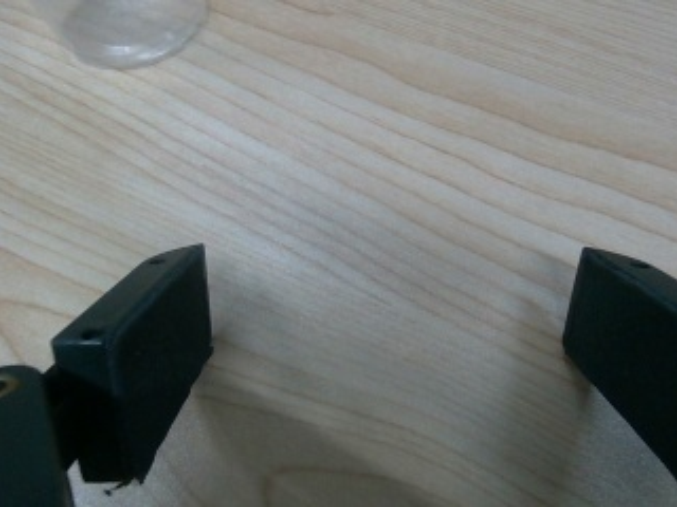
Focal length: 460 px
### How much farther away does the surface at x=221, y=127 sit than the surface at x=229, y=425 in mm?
37

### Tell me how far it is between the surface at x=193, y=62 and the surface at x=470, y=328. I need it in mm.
116

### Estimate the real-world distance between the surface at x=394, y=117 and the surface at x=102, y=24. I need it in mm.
103

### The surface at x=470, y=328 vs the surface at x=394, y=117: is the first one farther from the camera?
No.

